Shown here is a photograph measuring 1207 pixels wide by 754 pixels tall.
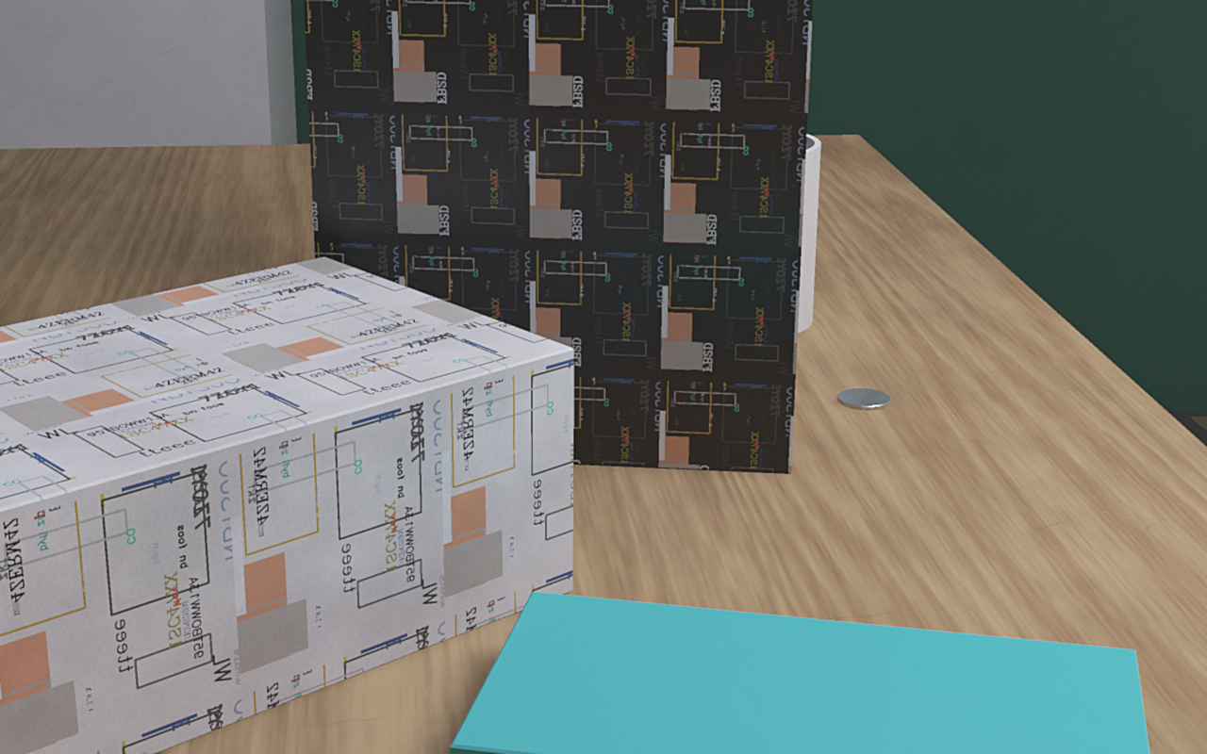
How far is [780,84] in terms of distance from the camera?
73.8cm

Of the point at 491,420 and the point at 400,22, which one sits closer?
the point at 491,420

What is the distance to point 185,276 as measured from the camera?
1051 mm

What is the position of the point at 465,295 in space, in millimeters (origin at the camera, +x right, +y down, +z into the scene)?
(-56, -33, 778)

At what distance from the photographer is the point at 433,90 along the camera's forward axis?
0.751 metres

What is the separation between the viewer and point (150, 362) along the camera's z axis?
0.636 metres

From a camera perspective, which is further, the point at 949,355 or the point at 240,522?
the point at 949,355

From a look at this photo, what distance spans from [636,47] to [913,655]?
0.272 meters

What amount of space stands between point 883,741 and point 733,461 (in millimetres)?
259

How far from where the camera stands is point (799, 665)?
586 mm

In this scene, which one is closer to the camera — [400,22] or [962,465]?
[400,22]

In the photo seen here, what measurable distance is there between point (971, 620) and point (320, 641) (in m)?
0.227

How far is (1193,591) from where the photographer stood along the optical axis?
692 millimetres

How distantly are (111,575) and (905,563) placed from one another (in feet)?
0.989

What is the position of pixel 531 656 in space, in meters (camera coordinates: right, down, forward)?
(-0.022, 0.086, 0.590)

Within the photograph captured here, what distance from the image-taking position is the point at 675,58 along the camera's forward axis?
0.738 m

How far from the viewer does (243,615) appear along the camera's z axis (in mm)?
588

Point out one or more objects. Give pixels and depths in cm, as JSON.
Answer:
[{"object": "coin", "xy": [864, 399], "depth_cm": 87.2}]
